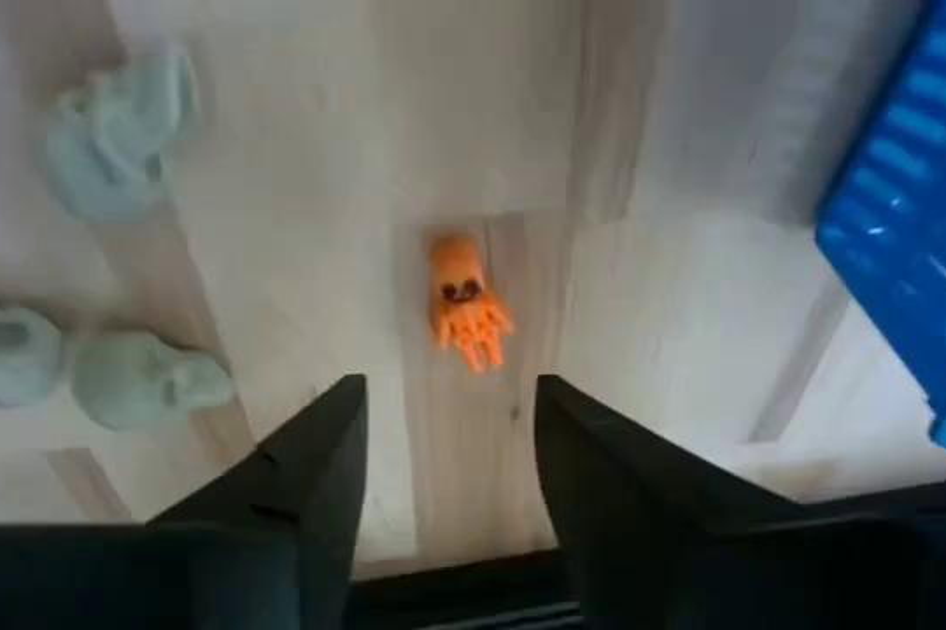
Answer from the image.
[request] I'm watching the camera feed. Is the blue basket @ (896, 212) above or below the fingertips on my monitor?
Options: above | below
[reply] above
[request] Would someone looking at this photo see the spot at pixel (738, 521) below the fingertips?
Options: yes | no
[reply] yes
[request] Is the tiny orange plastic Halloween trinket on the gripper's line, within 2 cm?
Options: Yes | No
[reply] Yes
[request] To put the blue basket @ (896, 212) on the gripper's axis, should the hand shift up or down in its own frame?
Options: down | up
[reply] up
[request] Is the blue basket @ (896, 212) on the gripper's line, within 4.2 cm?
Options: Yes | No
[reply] No
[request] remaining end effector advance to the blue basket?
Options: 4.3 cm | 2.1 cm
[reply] 2.1 cm
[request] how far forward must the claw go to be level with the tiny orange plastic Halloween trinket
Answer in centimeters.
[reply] 2.8 cm
